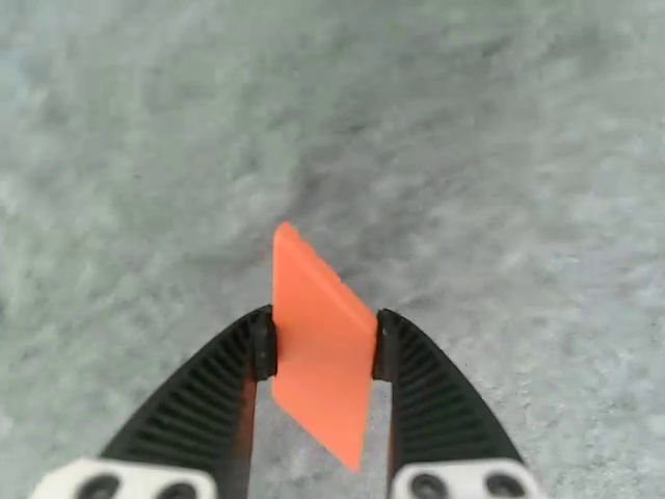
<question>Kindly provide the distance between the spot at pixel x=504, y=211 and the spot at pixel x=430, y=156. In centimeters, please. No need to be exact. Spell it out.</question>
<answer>three centimetres</answer>
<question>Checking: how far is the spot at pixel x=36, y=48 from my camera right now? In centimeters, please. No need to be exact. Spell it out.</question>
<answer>fourteen centimetres</answer>
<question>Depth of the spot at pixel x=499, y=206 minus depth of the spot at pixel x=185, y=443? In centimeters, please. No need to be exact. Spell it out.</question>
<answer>seven centimetres</answer>
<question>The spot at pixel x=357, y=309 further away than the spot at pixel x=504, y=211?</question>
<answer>no</answer>
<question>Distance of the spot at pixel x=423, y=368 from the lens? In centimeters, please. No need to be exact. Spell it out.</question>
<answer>ten centimetres</answer>
